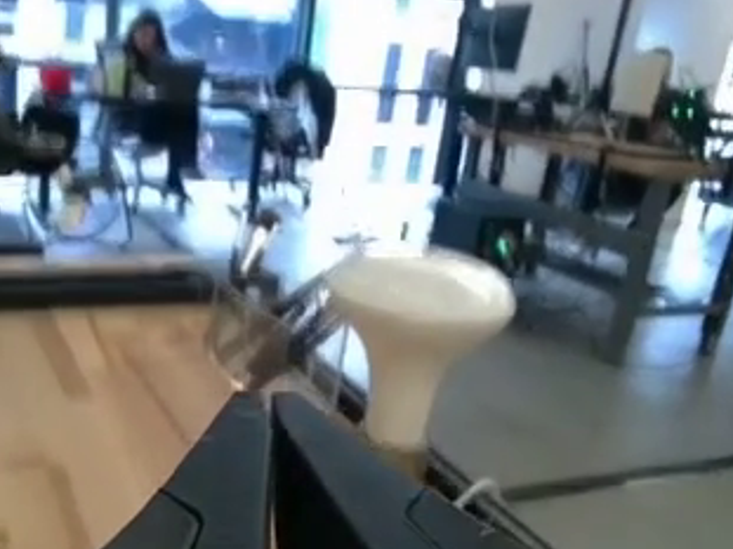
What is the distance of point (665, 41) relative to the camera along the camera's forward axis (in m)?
4.233

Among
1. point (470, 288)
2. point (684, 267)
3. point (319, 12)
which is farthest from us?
point (319, 12)

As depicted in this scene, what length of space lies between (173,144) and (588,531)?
9.596ft

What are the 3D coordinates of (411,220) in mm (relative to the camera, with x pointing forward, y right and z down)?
(4576, 233, -310)

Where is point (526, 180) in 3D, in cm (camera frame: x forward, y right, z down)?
(429.9, 80.9, -49.1)

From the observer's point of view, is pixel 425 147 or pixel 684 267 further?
pixel 425 147

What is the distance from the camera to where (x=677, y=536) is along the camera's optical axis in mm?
2136

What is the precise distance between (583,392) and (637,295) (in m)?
0.564

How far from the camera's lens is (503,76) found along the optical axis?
4.399 metres

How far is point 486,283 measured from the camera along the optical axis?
39.6cm

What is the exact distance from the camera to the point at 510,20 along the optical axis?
14.134 ft

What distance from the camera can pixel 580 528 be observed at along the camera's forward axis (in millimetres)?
2085

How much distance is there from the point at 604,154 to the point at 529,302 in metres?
0.816

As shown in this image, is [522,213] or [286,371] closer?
[286,371]

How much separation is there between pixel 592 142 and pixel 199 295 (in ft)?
9.866

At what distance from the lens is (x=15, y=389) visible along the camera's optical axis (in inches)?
21.99

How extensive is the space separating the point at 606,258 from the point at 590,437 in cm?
136.5

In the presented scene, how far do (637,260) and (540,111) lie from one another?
3.490 feet

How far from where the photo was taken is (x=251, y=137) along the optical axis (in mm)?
4945

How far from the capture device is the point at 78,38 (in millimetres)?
4369

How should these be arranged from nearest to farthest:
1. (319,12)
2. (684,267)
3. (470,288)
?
1. (470,288)
2. (684,267)
3. (319,12)

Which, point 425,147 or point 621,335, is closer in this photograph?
point 621,335

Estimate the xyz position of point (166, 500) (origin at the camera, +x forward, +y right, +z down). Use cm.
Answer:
(7.0, -1.9, 2.1)
